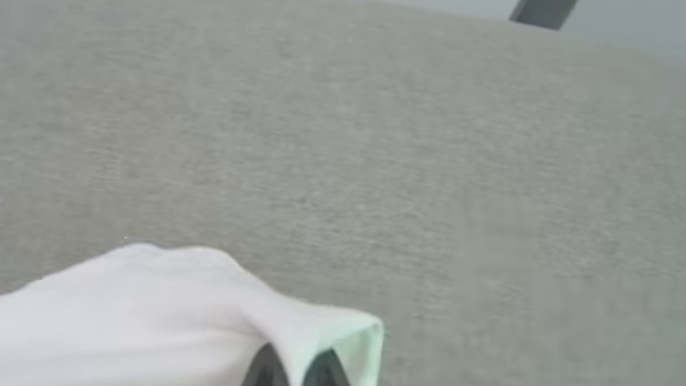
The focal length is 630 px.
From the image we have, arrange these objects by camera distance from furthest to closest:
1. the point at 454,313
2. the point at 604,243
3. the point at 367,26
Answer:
the point at 367,26
the point at 604,243
the point at 454,313

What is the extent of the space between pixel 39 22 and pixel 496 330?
0.234 metres

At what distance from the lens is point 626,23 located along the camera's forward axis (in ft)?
2.107

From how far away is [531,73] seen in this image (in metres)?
0.337

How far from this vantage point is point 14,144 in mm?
235

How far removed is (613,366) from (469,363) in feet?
0.192

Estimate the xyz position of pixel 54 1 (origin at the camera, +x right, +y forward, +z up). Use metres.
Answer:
(-0.133, 0.292, 0.089)

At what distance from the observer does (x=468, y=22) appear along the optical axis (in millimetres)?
355

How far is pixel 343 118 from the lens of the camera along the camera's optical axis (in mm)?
282

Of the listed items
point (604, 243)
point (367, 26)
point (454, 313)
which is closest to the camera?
point (454, 313)

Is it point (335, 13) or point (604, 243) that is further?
point (335, 13)

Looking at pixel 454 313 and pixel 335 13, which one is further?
pixel 335 13

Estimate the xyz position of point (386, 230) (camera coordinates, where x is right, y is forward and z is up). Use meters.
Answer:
(0.017, 0.251, -0.015)

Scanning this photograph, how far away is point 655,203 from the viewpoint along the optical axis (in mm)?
301

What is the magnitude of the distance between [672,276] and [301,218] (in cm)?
15.9

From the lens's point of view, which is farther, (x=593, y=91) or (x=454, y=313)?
(x=593, y=91)

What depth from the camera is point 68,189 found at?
0.749 feet

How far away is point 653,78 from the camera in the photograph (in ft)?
1.183

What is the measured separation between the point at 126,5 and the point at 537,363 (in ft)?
0.784

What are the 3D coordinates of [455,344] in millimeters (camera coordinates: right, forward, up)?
(41, 231, -55)

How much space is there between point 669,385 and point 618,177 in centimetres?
9.9

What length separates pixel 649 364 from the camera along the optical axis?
9.79 inches

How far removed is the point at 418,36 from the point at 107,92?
159mm
